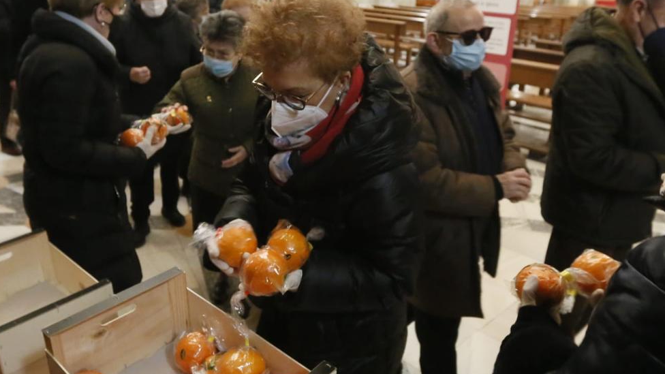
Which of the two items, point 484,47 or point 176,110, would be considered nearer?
point 484,47

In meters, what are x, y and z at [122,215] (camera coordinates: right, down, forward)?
(-0.87, 0.12, 2.33)

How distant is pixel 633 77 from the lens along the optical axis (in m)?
2.06

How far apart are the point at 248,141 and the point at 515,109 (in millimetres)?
5727

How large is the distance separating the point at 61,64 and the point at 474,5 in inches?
59.4

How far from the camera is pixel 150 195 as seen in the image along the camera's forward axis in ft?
13.1

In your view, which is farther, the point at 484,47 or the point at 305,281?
the point at 484,47

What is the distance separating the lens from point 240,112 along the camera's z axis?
2.82m

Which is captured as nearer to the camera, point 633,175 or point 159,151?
point 633,175

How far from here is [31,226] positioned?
233 centimetres

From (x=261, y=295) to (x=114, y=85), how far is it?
4.08ft

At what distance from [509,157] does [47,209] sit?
1.78 metres

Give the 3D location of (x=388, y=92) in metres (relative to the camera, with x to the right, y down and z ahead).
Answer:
(0.14, -0.24, 1.40)

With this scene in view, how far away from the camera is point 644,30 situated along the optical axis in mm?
2124

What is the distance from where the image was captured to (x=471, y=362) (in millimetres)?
2740

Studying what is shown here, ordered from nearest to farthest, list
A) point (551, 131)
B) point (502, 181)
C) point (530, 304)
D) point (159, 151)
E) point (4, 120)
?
point (530, 304), point (502, 181), point (551, 131), point (159, 151), point (4, 120)

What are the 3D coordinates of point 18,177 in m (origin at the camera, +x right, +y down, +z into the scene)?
(-2.78, -0.09, 5.01)

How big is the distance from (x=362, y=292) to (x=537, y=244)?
2.99 metres

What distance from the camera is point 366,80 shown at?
4.61 feet

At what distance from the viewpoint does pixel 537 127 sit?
7066 millimetres

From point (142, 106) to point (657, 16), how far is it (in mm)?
3010

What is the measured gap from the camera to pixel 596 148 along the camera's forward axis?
2.11 metres

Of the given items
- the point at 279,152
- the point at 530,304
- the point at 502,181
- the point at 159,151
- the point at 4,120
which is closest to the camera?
the point at 530,304
